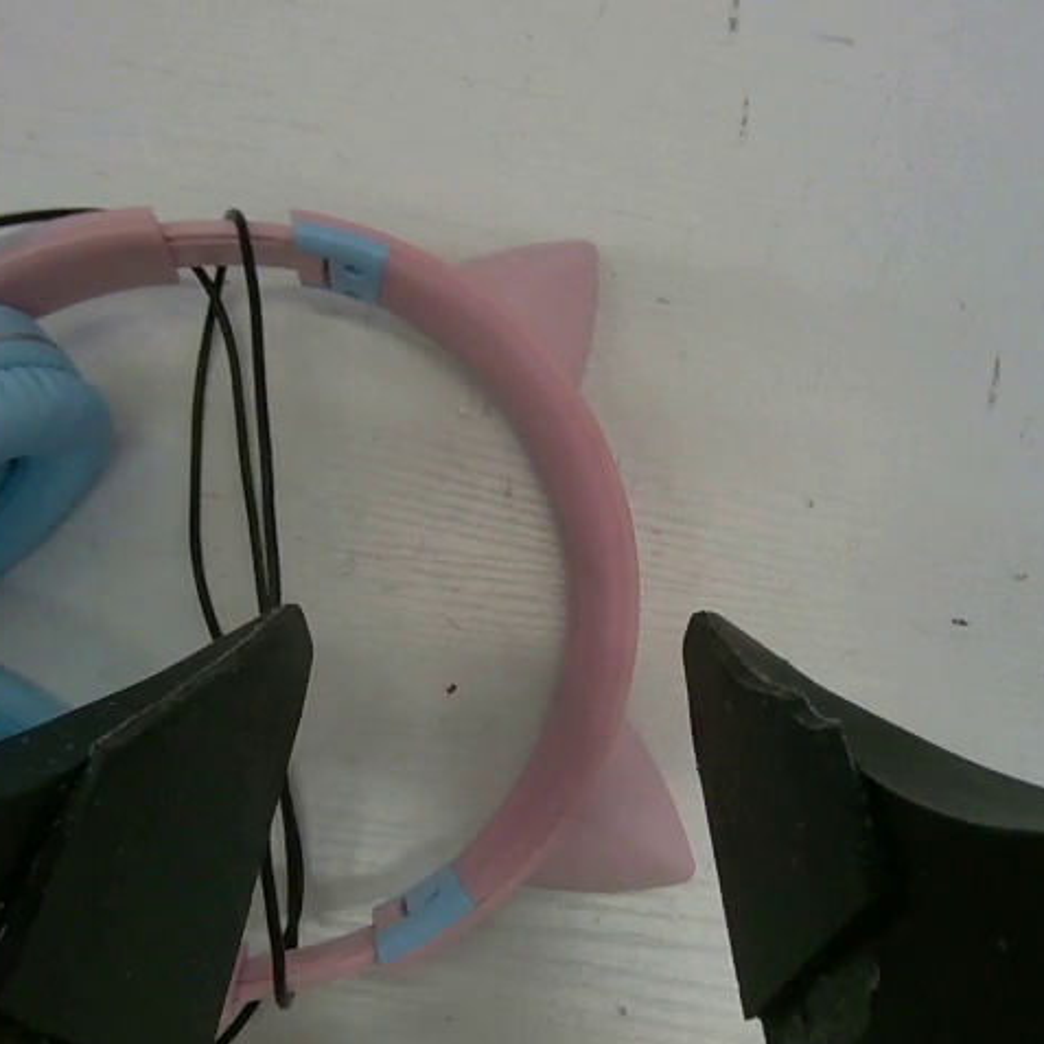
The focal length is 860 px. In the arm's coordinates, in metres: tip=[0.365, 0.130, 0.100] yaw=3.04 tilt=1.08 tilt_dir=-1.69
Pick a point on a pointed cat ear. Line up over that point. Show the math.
Pointed cat ear: pixel (546, 283)
Where the gripper would land: (496, 657)
Error right in the picture ≈ 0.013 m
Error up in the picture ≈ 0.103 m
Picture right, in the arm's axes = (cos(yaw), sin(yaw)) = (cos(3.04), sin(3.04)) = (-0.995, 0.101)
Picture up, in the arm's axes = (-sin(yaw), cos(yaw)) = (-0.101, -0.995)
Move = error right · picture right + error up · picture up = 0.013 · (-0.995, 0.101) + 0.103 · (-0.101, -0.995) = (-0.023, -0.101) m
Goal = tip + move = (0.365, 0.130) + (-0.023, -0.101) = (0.342, 0.029) m
Length of the move = √((-0.023)² + (-0.101)²) = 0.104 m
Lined up before moving (within 0.02 m)? 0.104 ≥ 0.02, so no
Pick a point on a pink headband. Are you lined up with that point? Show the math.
Pink headband: pixel (585, 821)
Where the gripper would land: (496, 657)
Error right in the picture ≈ 0.023 m
Error up in the picture ≈ -0.042 m
Picture right, in the arm's axes = (cos(yaw), sin(yaw)) = (cos(3.04), sin(3.04)) = (-0.995, 0.101)
Picture up, in the arm's axes = (-sin(yaw), cos(yaw)) = (-0.101, -0.995)
Move = error right · picture right + error up · picture up = 0.023 · (-0.995, 0.101) + (-0.042) · (-0.101, -0.995) = (-0.019, 0.044) m
Goal = tip + move = (0.365, 0.130) + (-0.019, 0.044) = (0.346, 0.174) m
Length of the move = √((-0.019)² + 0.044²) = 0.048 m
Lined up (within 0.02 m)? 0.048 ≥ 0.02, so no
